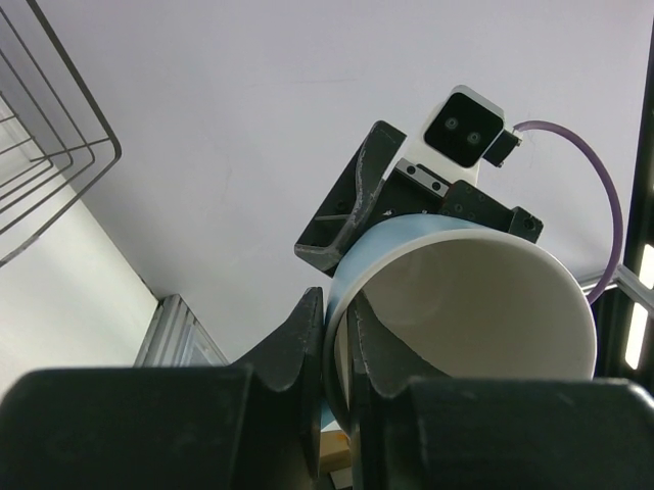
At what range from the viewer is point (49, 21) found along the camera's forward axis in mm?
539

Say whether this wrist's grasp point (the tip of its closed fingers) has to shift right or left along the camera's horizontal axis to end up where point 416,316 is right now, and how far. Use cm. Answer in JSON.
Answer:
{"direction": "right", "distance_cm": 4.0}

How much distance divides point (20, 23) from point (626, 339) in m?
3.575

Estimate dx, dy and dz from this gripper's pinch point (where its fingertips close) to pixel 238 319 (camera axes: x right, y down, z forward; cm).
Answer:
(-20.4, 14.0, 71.6)

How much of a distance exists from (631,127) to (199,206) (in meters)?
0.767

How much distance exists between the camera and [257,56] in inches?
22.85

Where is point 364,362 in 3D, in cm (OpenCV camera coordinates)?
(0.6, 2.3, 7.8)

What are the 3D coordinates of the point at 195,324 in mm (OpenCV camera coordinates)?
(-289, 166, 843)

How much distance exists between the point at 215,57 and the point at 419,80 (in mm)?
309

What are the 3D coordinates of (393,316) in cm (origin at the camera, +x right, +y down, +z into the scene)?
(3.0, 3.5, 19.5)

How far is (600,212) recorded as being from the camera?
0.784 meters

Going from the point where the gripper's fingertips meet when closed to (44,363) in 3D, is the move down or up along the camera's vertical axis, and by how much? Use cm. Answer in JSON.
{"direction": "down", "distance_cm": 12.1}

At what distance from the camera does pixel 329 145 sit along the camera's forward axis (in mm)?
664

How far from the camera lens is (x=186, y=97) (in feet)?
1.981

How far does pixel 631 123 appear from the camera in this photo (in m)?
0.683

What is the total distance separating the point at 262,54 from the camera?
57.9 centimetres

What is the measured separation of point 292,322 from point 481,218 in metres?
0.191

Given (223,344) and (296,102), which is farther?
(223,344)

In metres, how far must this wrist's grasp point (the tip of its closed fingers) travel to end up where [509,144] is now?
0.188

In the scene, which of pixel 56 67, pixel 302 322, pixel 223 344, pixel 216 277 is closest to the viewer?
pixel 302 322

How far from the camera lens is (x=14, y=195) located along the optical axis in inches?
19.48

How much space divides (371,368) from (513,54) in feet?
2.213

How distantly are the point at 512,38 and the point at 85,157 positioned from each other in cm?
68.4

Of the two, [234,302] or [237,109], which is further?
[234,302]

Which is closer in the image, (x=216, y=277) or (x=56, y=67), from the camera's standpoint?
(x=56, y=67)

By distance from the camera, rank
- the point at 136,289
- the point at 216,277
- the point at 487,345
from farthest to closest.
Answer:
the point at 216,277
the point at 136,289
the point at 487,345

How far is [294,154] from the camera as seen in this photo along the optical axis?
66.8 centimetres
